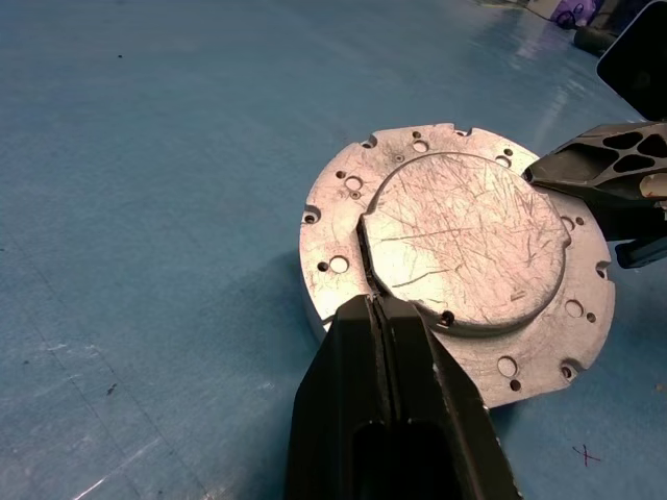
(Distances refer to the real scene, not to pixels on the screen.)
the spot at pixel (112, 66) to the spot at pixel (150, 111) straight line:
46 mm
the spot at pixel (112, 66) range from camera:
208 mm
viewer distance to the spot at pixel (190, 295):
129 mm
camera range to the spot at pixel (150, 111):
190 mm
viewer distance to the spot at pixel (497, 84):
382 mm
